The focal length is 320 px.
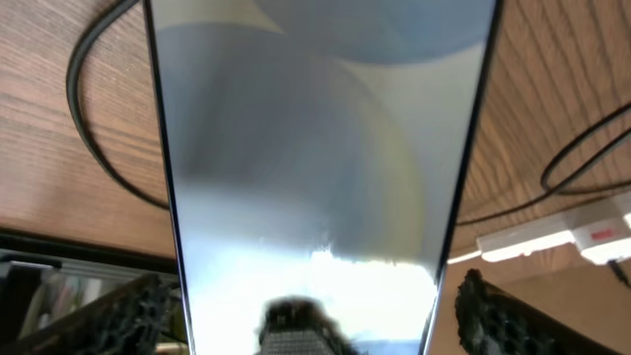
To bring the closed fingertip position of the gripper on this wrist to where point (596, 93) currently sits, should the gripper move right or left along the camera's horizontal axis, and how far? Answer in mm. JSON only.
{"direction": "right", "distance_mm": 180}

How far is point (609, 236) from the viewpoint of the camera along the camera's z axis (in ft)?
1.083

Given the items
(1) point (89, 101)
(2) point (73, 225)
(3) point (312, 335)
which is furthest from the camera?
(2) point (73, 225)

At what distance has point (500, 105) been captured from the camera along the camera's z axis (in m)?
0.204

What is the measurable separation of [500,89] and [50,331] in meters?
0.224

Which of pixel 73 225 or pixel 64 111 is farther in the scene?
pixel 73 225

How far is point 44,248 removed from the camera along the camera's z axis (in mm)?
311

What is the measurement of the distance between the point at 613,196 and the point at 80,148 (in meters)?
0.501

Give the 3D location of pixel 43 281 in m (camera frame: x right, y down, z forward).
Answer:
(-0.270, 0.102, 0.315)

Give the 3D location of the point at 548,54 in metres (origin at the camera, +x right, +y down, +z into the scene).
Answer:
(0.126, -0.067, 0.172)

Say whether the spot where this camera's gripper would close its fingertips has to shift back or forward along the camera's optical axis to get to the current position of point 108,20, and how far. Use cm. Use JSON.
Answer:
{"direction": "forward", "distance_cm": 3.9}

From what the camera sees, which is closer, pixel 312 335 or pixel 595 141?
pixel 312 335

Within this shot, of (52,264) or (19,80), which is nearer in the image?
(19,80)

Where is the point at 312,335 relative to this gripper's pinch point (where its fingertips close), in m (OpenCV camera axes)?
(0.000, 0.016, 0.006)

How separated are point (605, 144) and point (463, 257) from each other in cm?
25.2

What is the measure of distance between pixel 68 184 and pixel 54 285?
0.516 ft

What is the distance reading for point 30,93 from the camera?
163 millimetres

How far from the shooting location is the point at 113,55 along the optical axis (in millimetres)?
149

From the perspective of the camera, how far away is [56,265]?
1.048 feet

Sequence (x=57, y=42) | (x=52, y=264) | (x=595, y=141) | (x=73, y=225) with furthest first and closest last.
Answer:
(x=52, y=264)
(x=73, y=225)
(x=595, y=141)
(x=57, y=42)

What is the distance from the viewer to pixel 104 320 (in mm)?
70

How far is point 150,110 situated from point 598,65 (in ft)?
0.846

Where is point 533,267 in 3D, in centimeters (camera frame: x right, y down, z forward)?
(43.2, 17.8, 63.1)

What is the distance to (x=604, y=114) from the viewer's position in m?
0.222

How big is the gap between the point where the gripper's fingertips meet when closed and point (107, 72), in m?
0.146

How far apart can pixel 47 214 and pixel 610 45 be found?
1.359 feet

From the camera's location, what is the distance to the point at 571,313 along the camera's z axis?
0.650 metres
